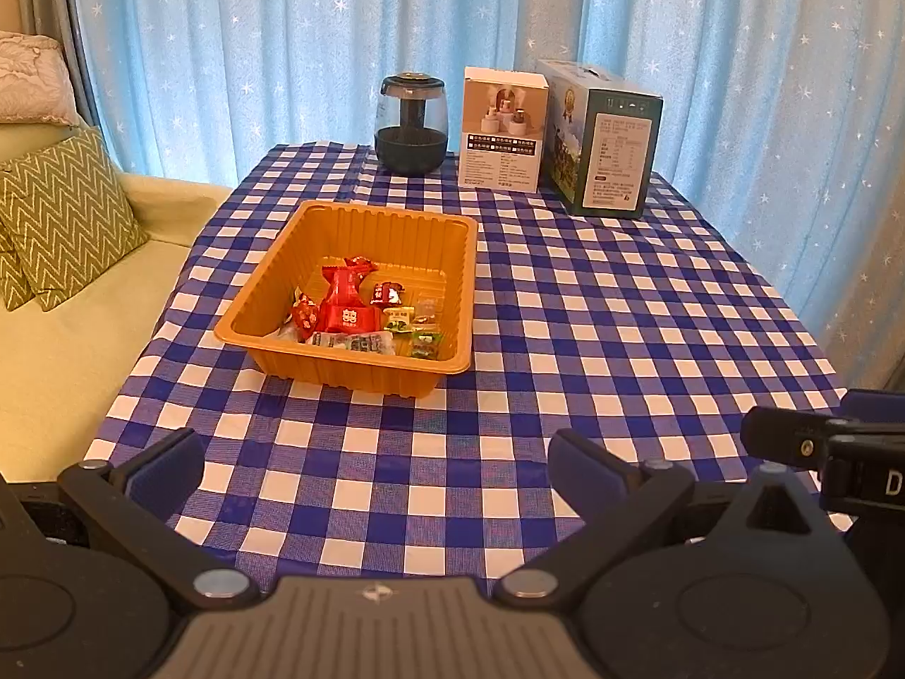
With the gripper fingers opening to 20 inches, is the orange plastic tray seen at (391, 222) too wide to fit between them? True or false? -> False
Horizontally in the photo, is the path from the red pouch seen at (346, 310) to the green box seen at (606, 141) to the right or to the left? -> Right
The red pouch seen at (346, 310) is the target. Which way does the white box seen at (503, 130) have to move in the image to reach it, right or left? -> Left
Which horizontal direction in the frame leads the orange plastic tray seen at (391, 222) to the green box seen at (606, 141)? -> Right
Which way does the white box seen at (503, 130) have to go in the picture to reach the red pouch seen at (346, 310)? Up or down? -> Down
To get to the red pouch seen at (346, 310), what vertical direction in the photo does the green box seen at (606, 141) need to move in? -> Down
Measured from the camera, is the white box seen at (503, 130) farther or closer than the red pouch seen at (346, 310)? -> Farther
